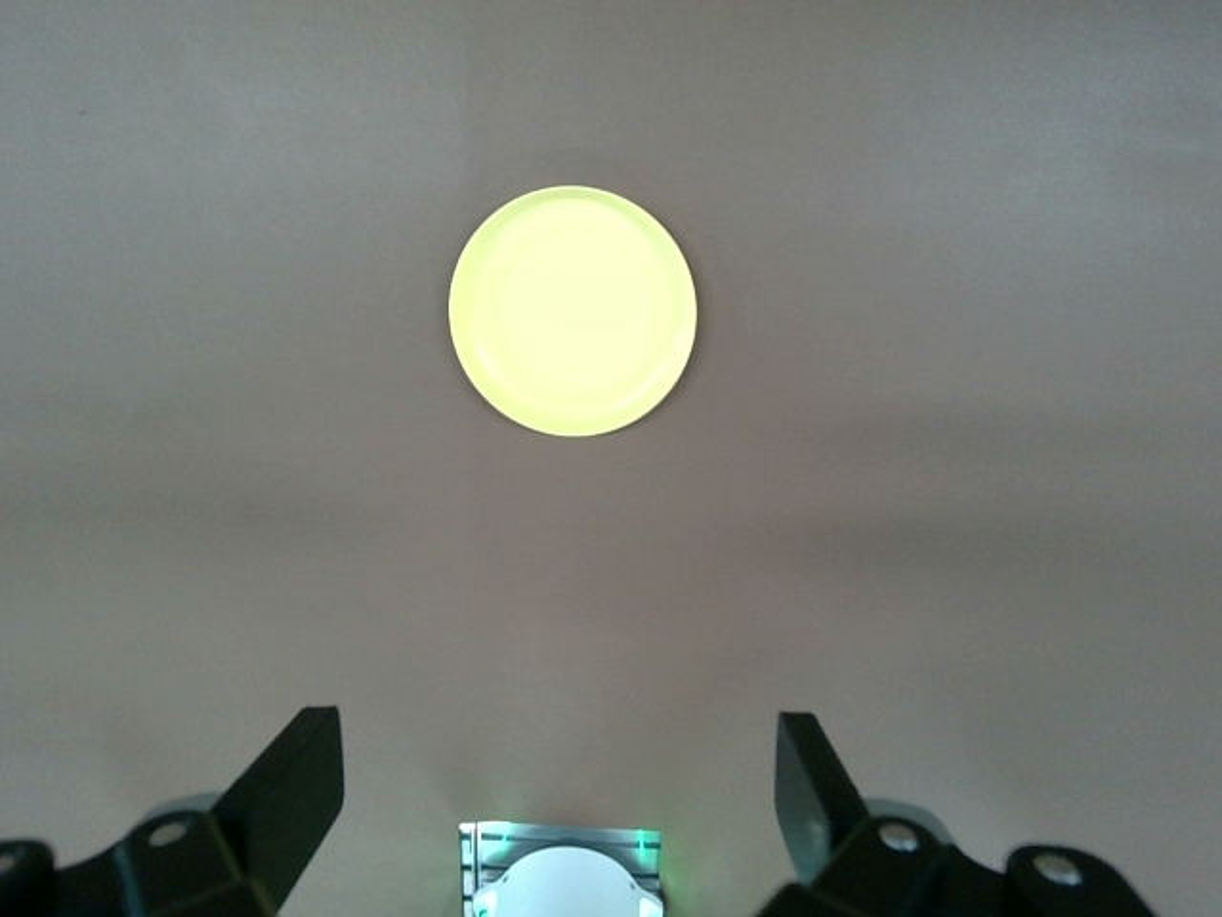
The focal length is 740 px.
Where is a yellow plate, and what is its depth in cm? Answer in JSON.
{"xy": [569, 287], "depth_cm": 56.1}
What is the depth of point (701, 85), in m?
0.519
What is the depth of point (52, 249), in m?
0.562
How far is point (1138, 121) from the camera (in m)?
0.520
